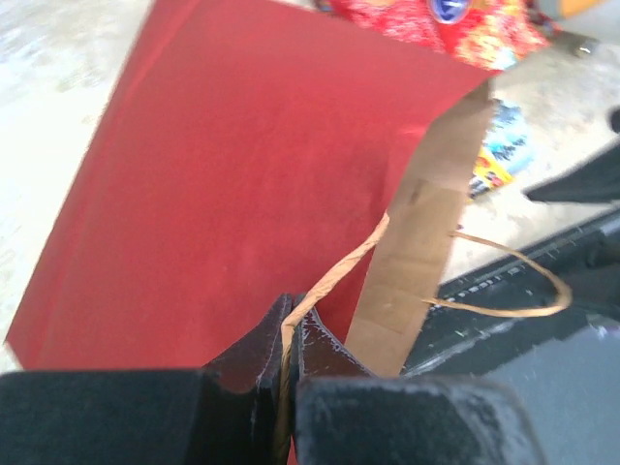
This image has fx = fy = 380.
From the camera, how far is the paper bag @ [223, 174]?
197 millimeters.
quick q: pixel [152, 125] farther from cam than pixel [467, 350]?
No.
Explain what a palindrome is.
A palindrome is a word or phrase that reads the same forwards and backwards, such as "level".
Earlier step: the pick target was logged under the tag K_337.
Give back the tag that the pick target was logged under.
K_337
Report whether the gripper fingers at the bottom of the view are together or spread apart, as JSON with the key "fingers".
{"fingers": "together"}
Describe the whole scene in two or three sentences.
A large red paper bag with tan cord handles lies on a pale speckled surface, with dark gripper fingers at the bottom of the view meeting around one of the cords. Colourful shiny packets sit near the top and right. A dark grey object with a glossy black edge is at the lower right.
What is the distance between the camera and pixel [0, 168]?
339 millimeters.
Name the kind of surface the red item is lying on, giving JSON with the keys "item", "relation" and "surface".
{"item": "red paper bag", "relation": "on", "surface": "pale speckled surface"}
